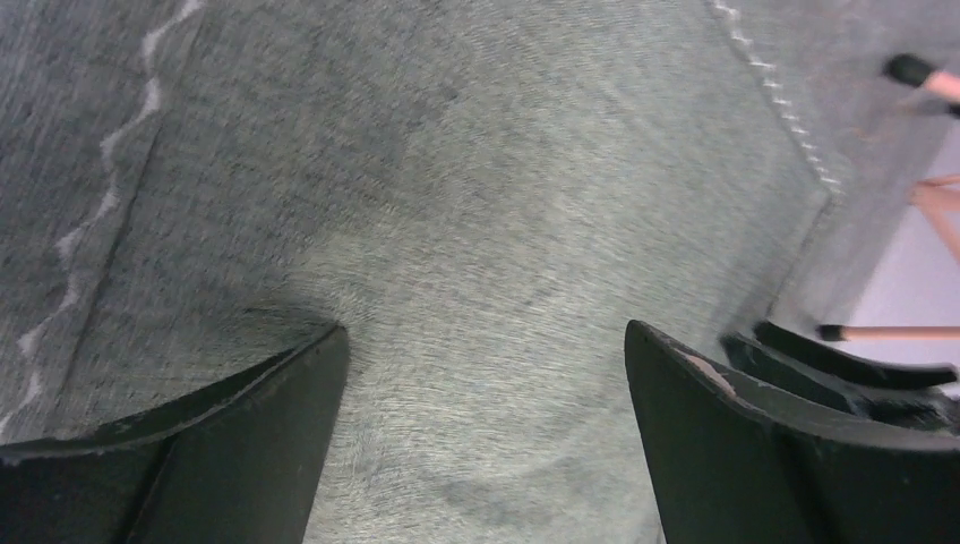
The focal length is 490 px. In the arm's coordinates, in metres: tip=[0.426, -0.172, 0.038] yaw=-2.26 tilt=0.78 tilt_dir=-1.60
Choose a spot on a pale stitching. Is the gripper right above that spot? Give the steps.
Pale stitching: pixel (28, 342)
Spot straight below the gripper: (433, 301)
Error right in the image ~ -0.099 m
Error up in the image ~ 0.023 m, after correcting for the viewing angle (in raw pixels, the point is below the landing spot)
Image right, in the arm's axes = (cos(yaw), sin(yaw)) = (cos(-2.26), sin(-2.26)) = (-0.636, -0.772)
Image up, in the arm's axes = (-sin(yaw), cos(yaw)) = (0.772, -0.636)
Move = error right * image right + error up * image up = -0.099 * (-0.636, -0.772) + 0.023 * (0.772, -0.636) = (0.081, 0.062) m
Target = tip + move = (0.426, -0.172) + (0.081, 0.062) = (0.507, -0.110) m
Length of the move = sqrt(0.081**2 + 0.062**2) = 0.102 m
Lined up (within 0.02 m)? 0.102 >= 0.02, so no
